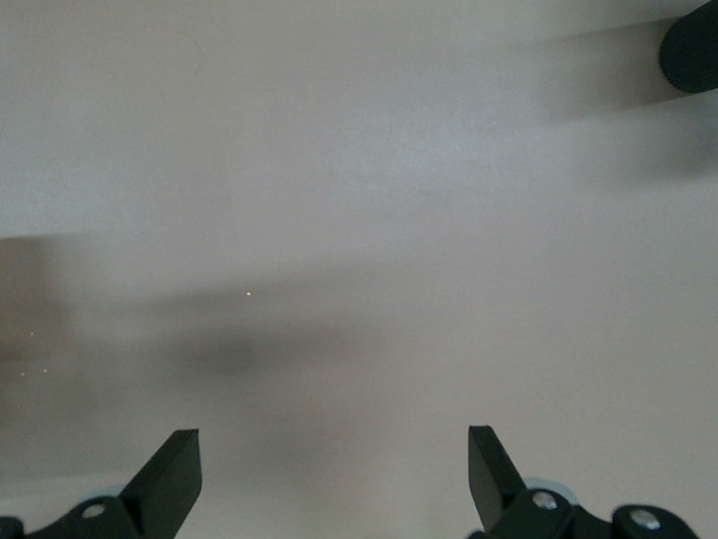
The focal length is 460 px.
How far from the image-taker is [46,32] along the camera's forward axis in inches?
22.55

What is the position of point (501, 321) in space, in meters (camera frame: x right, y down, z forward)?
(0.192, 0.070, 0.613)

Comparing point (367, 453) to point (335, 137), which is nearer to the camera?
point (335, 137)

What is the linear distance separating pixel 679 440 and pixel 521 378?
246mm

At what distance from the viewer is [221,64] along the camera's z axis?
1.881 feet

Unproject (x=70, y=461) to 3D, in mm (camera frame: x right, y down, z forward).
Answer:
(-421, 280, 664)

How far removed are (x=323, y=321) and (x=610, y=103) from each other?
0.46 meters

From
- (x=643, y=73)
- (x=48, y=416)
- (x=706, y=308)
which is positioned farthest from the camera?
(x=48, y=416)

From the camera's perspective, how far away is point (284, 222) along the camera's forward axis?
0.60m

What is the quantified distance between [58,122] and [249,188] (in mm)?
261

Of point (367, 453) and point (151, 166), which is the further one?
point (367, 453)

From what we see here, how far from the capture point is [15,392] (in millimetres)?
649

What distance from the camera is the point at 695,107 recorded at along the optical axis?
563 millimetres

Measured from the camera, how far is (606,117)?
1.862 ft

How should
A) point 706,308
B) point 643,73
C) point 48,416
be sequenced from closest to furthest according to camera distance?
point 643,73 → point 706,308 → point 48,416

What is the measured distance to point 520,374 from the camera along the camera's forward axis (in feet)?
2.04

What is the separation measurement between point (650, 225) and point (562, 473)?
36.5 cm

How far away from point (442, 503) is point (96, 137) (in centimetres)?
69.2

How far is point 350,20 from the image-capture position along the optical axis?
560mm

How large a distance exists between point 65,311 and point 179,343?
16.4cm

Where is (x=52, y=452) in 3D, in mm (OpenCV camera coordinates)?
(-446, 266, 663)

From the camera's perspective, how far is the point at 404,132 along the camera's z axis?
579mm
